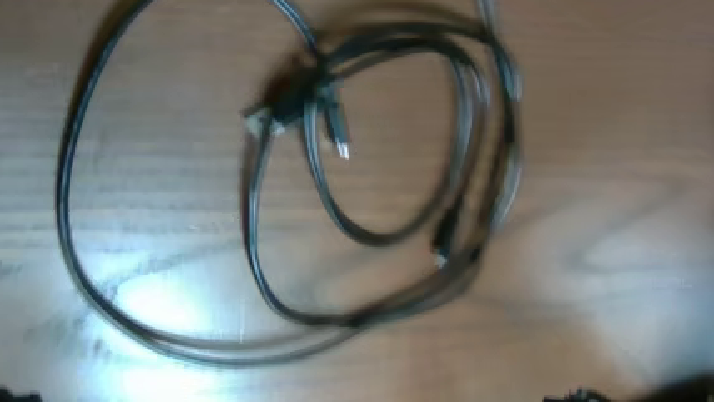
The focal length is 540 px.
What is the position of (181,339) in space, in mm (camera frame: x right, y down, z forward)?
(-83, 65, 245)

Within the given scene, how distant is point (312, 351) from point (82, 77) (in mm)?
175

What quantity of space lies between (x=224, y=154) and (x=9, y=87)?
3.30 inches

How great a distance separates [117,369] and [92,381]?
1.2 centimetres

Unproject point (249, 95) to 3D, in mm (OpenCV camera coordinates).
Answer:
(-45, -44, 224)

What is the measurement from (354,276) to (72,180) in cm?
14.4

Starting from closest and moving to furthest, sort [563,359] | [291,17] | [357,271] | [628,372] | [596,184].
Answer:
[291,17] < [357,271] < [596,184] < [563,359] < [628,372]

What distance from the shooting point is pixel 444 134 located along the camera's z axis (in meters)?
0.280

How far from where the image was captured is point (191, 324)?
9.63 inches

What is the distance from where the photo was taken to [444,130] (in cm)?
27.9

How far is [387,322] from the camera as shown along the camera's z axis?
305 mm

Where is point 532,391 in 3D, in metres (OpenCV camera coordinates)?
(0.124, 0.136, 0.394)

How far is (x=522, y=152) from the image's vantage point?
311 millimetres

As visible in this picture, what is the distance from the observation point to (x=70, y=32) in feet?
0.605

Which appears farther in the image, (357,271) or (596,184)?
(596,184)

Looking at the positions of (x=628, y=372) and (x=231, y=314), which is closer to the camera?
(x=231, y=314)

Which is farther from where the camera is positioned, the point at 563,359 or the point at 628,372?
the point at 628,372

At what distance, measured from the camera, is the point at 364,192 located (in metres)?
0.268

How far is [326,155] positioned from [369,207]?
0.038 meters

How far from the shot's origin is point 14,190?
190 mm

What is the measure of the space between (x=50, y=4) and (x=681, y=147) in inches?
14.70

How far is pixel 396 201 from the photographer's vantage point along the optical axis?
0.916ft

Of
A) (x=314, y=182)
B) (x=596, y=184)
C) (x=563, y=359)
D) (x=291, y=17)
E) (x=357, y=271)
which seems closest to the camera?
(x=291, y=17)
